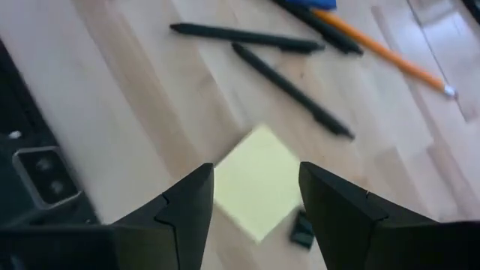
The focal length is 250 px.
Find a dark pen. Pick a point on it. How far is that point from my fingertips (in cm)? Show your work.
Where the fingertips would meet: at (262, 176), depth ≈ 10.9 cm
Dark pen: at (322, 116), depth ≈ 22.8 cm
Forward = object depth - fingertip depth = 22.8 - 10.9 = 11.9 cm
Right of the fingertips ≈ 6.8 cm
Down from the fingertips ≈ -3.5 cm
Straight-line distance = sqrt(forward^2 + right^2 + down^2) = sqrt(11.9^2 + 6.8^2 + (-3.5)^2) = 14.1 cm
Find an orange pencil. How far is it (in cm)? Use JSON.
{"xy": [332, 19], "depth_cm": 23.8}
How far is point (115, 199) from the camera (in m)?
0.205
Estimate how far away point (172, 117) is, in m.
0.214
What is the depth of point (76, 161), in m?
0.203
